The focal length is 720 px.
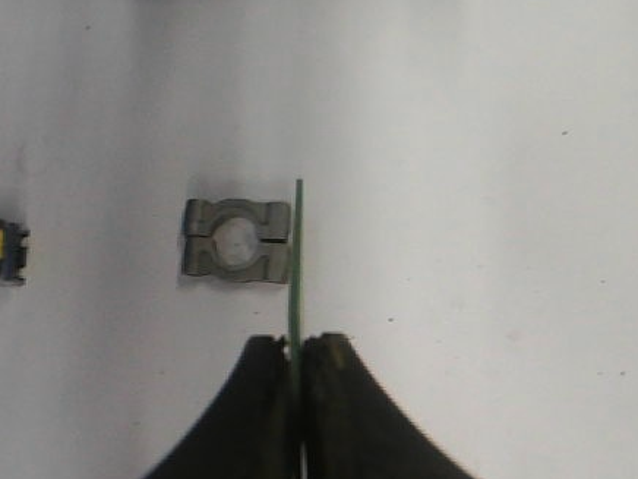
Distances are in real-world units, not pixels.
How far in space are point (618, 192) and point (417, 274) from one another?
0.100 m

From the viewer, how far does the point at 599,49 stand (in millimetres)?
357

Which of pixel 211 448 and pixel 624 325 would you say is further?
pixel 624 325

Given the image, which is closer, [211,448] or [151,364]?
[211,448]

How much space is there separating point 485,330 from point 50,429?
213 millimetres

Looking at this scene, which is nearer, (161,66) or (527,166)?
(527,166)

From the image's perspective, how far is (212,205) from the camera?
1.153 ft

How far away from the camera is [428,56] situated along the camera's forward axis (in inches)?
14.37

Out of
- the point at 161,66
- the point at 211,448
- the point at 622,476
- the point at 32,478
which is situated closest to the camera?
the point at 211,448

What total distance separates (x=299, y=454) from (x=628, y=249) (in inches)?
10.95

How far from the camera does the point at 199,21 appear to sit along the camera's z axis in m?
0.382

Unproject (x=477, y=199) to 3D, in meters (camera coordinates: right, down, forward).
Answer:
(0.076, -0.019, 0.349)

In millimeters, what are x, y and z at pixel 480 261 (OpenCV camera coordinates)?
(76, 10, 343)

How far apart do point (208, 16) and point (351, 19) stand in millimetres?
77

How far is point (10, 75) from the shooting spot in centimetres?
38.7

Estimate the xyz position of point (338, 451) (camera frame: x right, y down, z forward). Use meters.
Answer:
(0.002, 0.023, 0.080)

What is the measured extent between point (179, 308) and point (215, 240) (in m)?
0.038

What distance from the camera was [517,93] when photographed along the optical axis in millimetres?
357

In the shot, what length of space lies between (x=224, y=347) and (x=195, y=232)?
0.058 metres

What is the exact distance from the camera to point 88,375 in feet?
1.152

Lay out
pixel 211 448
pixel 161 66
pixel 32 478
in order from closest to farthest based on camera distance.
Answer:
pixel 211 448 → pixel 32 478 → pixel 161 66

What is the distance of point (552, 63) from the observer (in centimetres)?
35.8

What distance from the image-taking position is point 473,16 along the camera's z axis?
0.367 m
